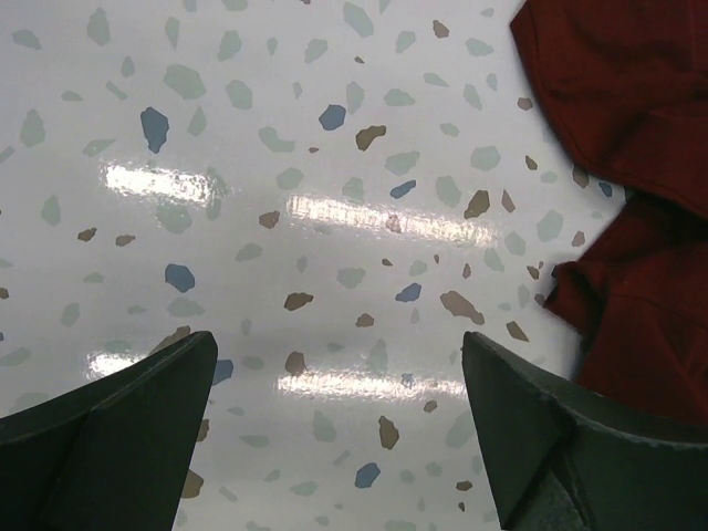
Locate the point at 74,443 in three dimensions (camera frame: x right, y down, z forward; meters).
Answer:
(-0.049, 0.030, 0.073)

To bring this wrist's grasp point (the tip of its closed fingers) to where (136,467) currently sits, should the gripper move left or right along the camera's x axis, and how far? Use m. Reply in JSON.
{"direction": "left", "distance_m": 0.041}

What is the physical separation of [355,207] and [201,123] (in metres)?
0.088

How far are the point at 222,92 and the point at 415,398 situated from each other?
19.3 centimetres

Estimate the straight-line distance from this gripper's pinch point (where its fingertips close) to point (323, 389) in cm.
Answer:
9.3

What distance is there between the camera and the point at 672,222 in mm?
266

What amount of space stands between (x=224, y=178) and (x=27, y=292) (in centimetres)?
10.5

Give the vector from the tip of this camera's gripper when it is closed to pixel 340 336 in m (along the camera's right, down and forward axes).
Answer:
(-0.003, 0.012, 0.084)

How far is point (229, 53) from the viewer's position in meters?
0.216

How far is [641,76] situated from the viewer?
10.20 inches

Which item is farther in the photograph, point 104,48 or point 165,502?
point 104,48

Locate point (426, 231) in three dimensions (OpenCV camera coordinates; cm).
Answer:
(3.7, -2.1, 24.2)

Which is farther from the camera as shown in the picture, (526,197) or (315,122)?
(526,197)

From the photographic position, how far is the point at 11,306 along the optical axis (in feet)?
0.645

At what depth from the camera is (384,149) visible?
236 mm

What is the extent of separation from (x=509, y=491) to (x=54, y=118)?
23.8 cm

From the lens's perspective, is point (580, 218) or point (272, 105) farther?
point (580, 218)

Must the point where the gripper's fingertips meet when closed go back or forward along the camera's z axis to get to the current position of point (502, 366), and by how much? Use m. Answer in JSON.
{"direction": "back", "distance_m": 0.041}

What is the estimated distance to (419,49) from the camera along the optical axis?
0.784ft

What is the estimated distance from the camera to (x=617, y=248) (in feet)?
0.870

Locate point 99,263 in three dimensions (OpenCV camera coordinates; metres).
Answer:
(-0.125, -0.003, 0.205)

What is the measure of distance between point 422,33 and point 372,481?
251 millimetres

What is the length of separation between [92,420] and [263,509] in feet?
0.581

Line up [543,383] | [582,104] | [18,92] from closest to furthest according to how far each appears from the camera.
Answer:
[543,383], [18,92], [582,104]

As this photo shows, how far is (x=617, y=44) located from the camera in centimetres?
26.1

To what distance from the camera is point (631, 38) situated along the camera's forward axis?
0.859 feet

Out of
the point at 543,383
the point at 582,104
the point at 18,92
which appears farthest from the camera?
the point at 582,104
